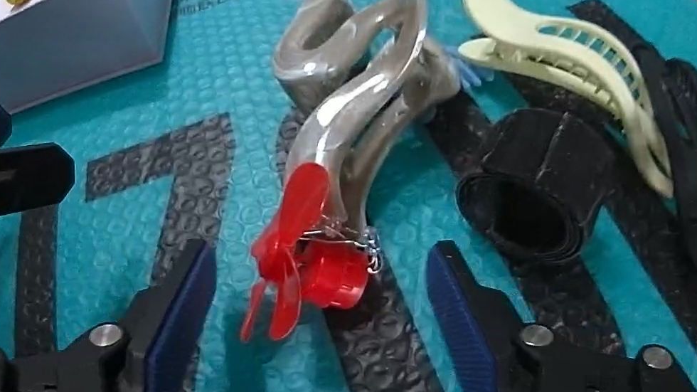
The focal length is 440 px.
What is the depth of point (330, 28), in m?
0.157
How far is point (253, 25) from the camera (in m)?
0.218
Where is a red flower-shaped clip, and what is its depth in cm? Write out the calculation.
Position in the image: (328, 274)
Edges: (251, 248), (370, 263)
Span in pixels = sqrt((370 - 251)^2 + (263 - 248)^2) = 120 px
True span ≈ 3.2 cm
Distance = focal length * true span / span in pixels = 440 * 3.2 / 120 = 11.7 cm
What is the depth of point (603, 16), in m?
0.184
